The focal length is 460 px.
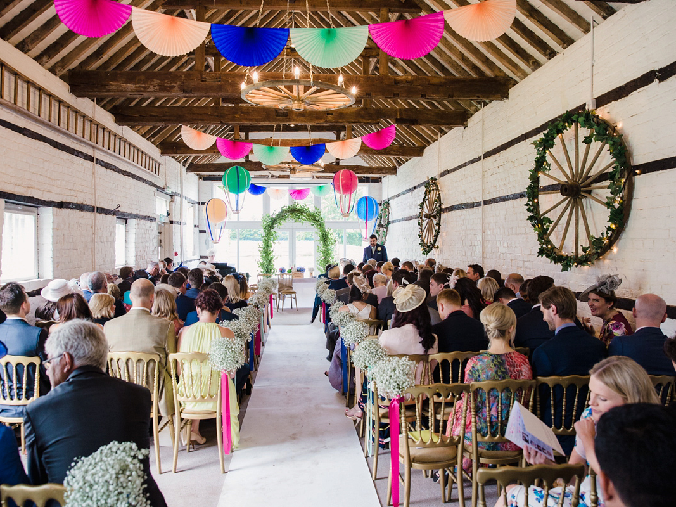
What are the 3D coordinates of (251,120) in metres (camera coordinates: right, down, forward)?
(-1.55, -2.38, 8.23)

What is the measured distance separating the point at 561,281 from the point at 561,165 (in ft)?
4.39

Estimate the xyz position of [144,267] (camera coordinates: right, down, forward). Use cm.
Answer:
(-428, 32, 1014)

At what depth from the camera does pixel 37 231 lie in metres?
5.96

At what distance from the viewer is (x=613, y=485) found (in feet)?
3.52

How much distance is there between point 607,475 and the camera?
3.59ft

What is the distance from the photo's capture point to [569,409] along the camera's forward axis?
2.66m

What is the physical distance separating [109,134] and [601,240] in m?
7.58

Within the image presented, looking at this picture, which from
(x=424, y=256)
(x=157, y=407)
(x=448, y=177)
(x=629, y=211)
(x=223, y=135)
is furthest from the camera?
(x=223, y=135)

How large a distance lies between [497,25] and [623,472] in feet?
12.9

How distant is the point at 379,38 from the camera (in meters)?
4.35

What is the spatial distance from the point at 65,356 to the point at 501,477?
163 cm

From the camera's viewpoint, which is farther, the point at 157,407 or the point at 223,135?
the point at 223,135

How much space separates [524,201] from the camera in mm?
6256

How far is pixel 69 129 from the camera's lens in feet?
21.1

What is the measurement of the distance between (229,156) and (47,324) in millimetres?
5828

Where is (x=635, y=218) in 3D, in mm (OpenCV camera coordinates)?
(2634, -306, 4205)

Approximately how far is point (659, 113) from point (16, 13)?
6263 millimetres

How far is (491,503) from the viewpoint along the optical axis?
9.50 ft

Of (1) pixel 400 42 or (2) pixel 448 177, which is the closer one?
(1) pixel 400 42

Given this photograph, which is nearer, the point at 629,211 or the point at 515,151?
the point at 629,211

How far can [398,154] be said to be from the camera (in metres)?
11.5

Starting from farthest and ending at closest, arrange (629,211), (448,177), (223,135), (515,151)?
(223,135) → (448,177) → (515,151) → (629,211)
